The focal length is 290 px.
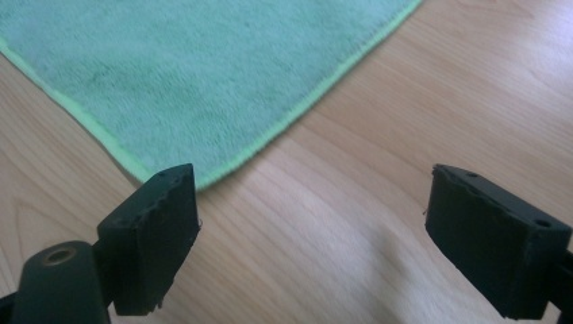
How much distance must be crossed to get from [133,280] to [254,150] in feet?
0.303

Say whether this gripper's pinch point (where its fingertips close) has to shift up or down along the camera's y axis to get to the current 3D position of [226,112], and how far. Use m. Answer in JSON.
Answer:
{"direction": "up", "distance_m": 0.033}

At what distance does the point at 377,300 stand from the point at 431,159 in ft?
0.234

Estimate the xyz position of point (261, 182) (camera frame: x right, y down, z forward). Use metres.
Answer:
(-0.012, 0.010, 0.140)

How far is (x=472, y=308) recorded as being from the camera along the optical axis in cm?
11.3

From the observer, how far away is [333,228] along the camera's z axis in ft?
0.422

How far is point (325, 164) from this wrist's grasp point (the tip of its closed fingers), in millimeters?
33

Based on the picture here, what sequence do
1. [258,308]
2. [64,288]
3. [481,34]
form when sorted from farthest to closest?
1. [481,34]
2. [258,308]
3. [64,288]

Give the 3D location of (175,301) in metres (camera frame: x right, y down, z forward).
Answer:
(-0.045, 0.056, 0.117)

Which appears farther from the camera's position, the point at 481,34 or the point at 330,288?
the point at 481,34

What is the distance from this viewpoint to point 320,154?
146 millimetres

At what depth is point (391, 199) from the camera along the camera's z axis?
0.440 feet

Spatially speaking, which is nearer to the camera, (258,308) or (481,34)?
(258,308)

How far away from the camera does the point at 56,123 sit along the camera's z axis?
0.163 meters

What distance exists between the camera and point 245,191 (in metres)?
0.139

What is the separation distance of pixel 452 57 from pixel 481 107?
0.039m

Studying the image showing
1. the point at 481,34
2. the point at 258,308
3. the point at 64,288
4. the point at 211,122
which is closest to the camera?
the point at 64,288

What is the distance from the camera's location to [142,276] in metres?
0.063

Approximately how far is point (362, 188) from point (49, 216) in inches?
5.78

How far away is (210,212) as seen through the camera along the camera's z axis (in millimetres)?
134

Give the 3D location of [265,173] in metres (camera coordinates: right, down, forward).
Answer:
(-0.010, 0.006, 0.143)

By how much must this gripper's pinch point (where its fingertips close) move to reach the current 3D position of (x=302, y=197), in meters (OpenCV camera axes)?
(-0.001, 0.010, 0.024)

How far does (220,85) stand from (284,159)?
61mm

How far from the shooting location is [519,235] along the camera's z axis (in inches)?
2.38

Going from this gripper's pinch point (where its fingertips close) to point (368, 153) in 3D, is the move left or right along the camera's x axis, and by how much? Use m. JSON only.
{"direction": "right", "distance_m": 0.032}

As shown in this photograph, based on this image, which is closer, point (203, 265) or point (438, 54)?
point (203, 265)

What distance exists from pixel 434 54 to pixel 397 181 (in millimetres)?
91
